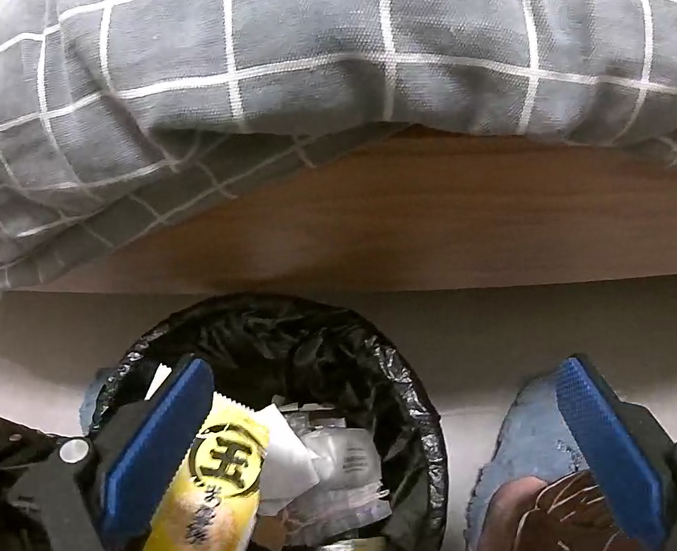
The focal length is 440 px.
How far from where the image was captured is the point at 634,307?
1.673 ft

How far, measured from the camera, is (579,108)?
4.88 inches

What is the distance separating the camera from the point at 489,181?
0.654ft

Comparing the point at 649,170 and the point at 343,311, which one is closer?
the point at 649,170

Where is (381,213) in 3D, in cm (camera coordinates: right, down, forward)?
(2.3, -3.3, 22.9)

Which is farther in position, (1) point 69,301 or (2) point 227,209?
(1) point 69,301

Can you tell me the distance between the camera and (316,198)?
21.9cm

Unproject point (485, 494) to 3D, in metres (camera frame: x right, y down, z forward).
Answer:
(0.157, 0.248, 0.424)

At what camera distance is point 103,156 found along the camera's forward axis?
0.498 feet

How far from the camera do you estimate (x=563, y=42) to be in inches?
4.39

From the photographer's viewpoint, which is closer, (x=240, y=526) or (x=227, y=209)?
(x=240, y=526)

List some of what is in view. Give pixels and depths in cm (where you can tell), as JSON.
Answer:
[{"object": "bin", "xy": [435, 459], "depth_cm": 26.4}, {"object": "wrapper", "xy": [209, 495]}]

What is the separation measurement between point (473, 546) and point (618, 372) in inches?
11.46

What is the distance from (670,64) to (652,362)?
20.57 inches

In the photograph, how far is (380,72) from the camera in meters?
0.120

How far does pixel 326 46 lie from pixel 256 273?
204mm

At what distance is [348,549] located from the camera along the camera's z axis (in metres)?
0.332
